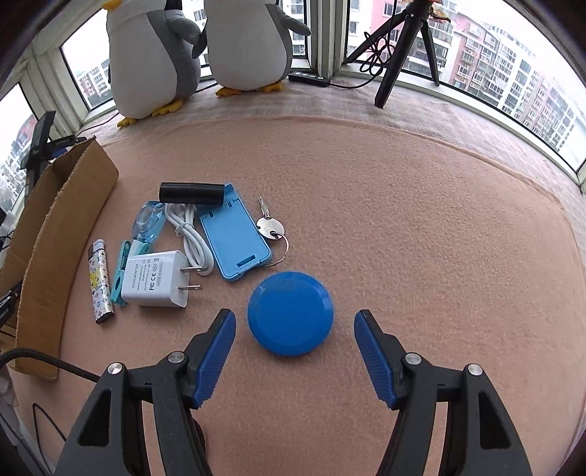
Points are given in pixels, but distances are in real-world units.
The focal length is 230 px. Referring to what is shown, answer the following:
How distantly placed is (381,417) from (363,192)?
0.550 feet

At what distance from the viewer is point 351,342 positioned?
0.419 feet

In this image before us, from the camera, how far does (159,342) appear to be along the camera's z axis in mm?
129

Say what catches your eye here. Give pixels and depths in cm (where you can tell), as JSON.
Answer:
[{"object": "blue phone stand", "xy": [234, 238], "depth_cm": 15.4}, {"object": "blue round disc", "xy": [290, 312], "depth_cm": 12.3}, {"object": "white charger", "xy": [156, 280], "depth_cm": 12.5}, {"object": "key", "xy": [269, 225], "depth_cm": 16.0}, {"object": "white cable", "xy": [190, 234]}, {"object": "black tripod", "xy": [399, 48]}]

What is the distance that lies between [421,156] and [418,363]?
0.215 meters

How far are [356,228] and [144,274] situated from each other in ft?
0.504

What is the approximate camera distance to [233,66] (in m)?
0.228

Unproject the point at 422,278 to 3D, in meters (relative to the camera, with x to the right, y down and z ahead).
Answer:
(0.092, 0.017, 0.142)

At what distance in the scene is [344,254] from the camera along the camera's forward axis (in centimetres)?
15.3

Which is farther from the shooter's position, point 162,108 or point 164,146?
point 162,108

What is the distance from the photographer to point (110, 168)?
18.5cm

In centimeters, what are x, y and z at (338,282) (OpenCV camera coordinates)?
(2.9, 1.8, 14.4)

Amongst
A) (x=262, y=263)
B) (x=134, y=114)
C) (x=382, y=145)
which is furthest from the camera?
(x=134, y=114)

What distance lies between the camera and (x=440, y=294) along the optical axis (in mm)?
136

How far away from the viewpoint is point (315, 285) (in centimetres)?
13.0

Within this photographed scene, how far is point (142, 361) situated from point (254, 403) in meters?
0.087

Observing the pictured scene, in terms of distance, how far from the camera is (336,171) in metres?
0.187

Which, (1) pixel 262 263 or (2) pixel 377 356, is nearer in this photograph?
(2) pixel 377 356
